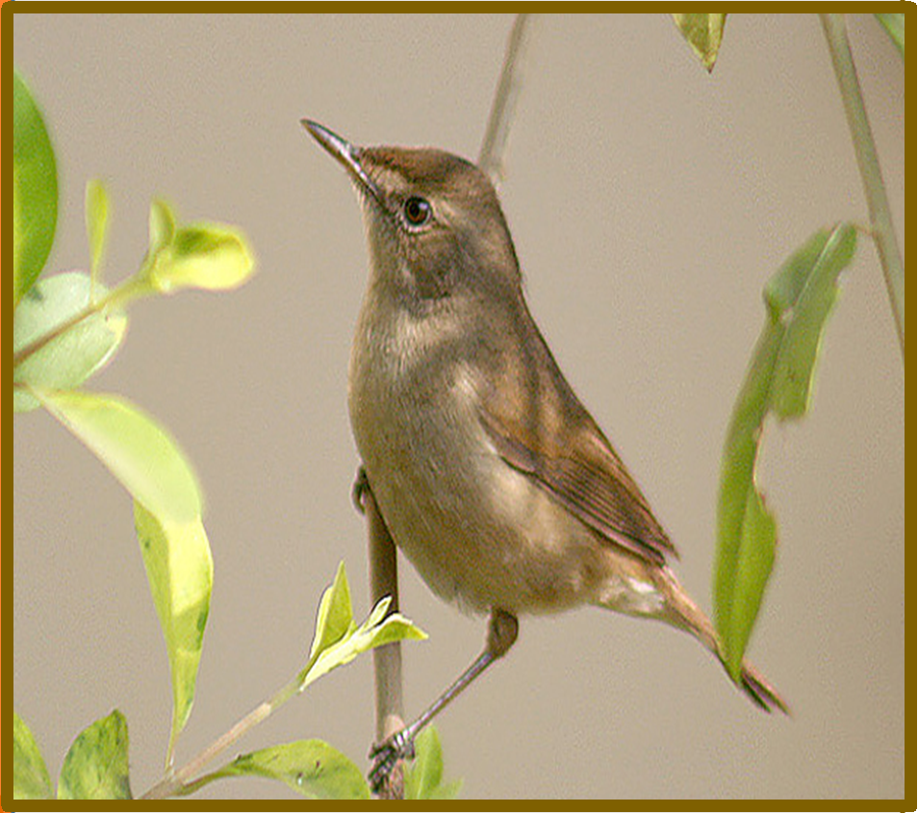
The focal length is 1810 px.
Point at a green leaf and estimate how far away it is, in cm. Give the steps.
Pixel: (745, 432)
Edges: (729, 671), (822, 232)
Size in the image = sqrt((822 - 729)^2 + (671 - 232)^2) = 449 px
True size: about 7.5 cm
Depth = focal length * true size / size in the image = 1810 * 7.5 / 449 = 30.2 cm
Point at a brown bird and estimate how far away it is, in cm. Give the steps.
Pixel: (486, 423)
Edges: (318, 125), (765, 707)
Size in the image = sqrt((765 - 318)^2 + (707 - 125)^2) = 734 px
True size: about 13.9 cm
Depth = focal length * true size / size in the image = 1810 * 13.9 / 734 = 34.3 cm
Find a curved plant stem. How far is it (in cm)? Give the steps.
Pixel: (868, 167)
Edges: (833, 14), (903, 358)
Size in the image = sqrt((903 - 833)^2 + (358 - 14)^2) = 351 px
True size: about 6.1 cm
Depth = focal length * true size / size in the image = 1810 * 6.1 / 351 = 31.5 cm
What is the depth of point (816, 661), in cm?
35.4
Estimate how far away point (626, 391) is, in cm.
34.7
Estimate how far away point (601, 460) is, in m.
0.34
